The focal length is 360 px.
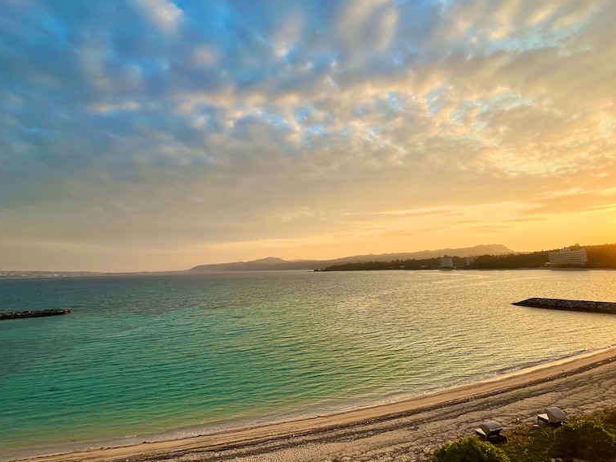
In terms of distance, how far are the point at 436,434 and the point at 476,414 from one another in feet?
12.2

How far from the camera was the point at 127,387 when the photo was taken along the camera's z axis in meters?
31.7

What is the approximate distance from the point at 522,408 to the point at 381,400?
348 inches

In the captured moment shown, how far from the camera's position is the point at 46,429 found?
2479 centimetres

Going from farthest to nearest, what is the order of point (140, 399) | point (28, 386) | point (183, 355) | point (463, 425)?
point (183, 355), point (28, 386), point (140, 399), point (463, 425)

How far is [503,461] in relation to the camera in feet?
40.3

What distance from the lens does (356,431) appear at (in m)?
19.3

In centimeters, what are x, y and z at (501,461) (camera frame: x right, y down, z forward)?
(649, 768, 1227)

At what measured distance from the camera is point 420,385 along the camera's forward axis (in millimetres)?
27880

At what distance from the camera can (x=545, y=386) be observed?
77.8 ft

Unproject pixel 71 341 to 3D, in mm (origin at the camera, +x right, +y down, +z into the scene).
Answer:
(-35749, 16781, 57161)

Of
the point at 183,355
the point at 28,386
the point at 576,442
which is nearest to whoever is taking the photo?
the point at 576,442

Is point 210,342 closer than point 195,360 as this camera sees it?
No

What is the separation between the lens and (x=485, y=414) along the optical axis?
19.8 metres

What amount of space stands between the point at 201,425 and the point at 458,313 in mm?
51637

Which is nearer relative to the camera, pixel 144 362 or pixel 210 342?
pixel 144 362

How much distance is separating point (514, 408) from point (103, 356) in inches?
1718

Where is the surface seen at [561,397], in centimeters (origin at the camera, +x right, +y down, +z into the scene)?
(1491, 979, 2121)

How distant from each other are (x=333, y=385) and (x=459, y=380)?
9.84 metres

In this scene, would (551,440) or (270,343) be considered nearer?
(551,440)

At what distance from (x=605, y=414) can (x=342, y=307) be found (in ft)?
214

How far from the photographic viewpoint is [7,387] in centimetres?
3480

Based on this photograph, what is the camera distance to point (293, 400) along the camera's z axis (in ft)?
86.7
